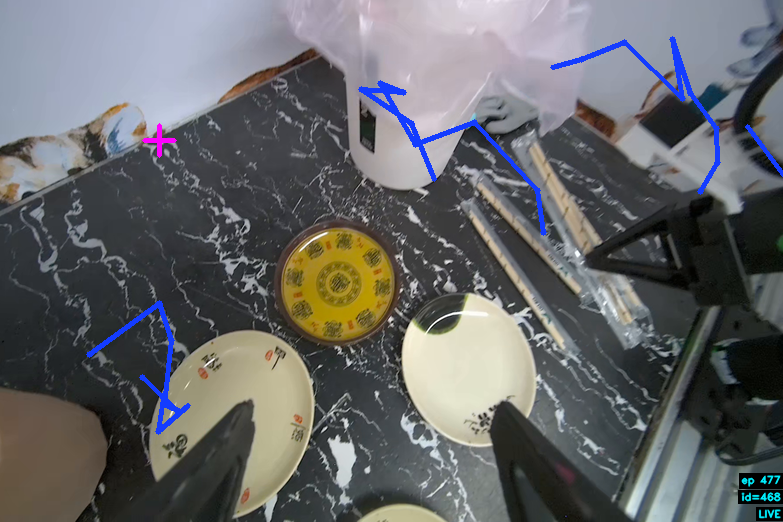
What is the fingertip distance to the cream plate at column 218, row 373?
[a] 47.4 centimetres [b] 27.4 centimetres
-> [b]
